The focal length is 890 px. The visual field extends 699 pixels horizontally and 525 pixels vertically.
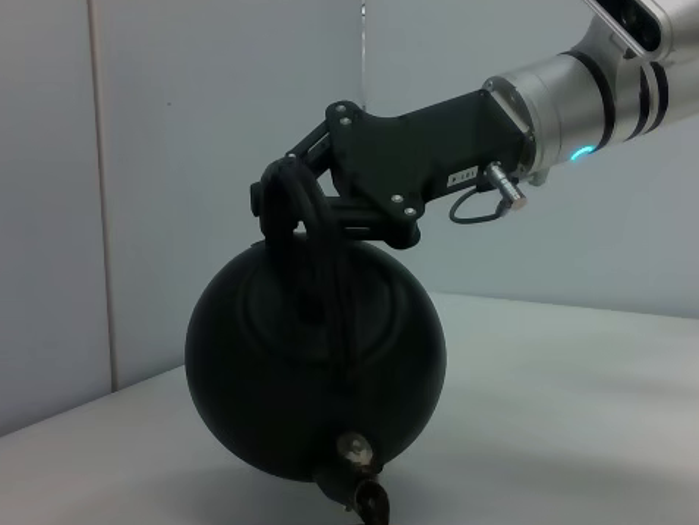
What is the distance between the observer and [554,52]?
86.7 cm

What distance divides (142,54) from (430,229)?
15.97 inches

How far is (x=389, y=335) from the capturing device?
0.399 metres

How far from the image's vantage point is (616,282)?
88.8 centimetres

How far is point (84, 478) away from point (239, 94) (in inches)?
14.78

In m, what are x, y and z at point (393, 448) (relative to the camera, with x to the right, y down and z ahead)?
(0.020, 0.084, 0.408)

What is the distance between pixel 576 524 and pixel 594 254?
19.03 inches

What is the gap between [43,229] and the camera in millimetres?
584

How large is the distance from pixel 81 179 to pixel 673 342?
0.499m

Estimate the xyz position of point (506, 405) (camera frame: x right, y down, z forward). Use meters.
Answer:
(0.106, 0.097, 0.616)

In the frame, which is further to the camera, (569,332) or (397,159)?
(569,332)

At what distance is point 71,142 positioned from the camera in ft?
1.966

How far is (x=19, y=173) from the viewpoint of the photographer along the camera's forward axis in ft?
1.851

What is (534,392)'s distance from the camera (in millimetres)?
643

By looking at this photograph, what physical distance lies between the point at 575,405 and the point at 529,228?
12.92 inches

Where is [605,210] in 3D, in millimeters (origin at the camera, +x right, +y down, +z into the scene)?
(245, -50, 878)

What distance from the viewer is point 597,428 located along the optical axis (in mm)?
573

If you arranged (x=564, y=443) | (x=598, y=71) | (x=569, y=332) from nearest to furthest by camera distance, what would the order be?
(x=598, y=71) → (x=564, y=443) → (x=569, y=332)

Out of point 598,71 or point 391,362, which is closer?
point 391,362

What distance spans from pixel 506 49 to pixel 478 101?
46.5cm

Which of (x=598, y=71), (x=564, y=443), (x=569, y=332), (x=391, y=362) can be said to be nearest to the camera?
(x=391, y=362)

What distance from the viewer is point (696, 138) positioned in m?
0.832

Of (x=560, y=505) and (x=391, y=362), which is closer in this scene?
(x=391, y=362)
